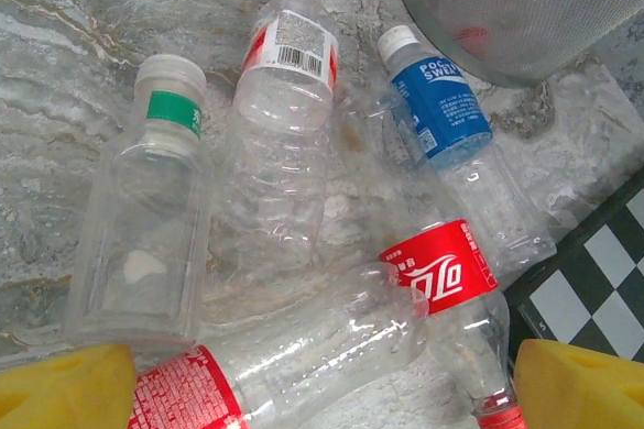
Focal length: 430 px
(1) In the photo, does the Coke-labelled bottle located at 291,362 sit to the right or to the left of the fingertips?
A) right B) left
Solution: B) left
(2) left or right: which way does the Coke-labelled bottle located at 291,362 go to reach the red-labelled bottle located at 455,292?
A) right B) left
Solution: A) right
(3) Given the blue-labelled bottle located at 444,121, is the green-capped bottle located at 141,238 left or right of it in the image?
A) left B) right
Solution: A) left
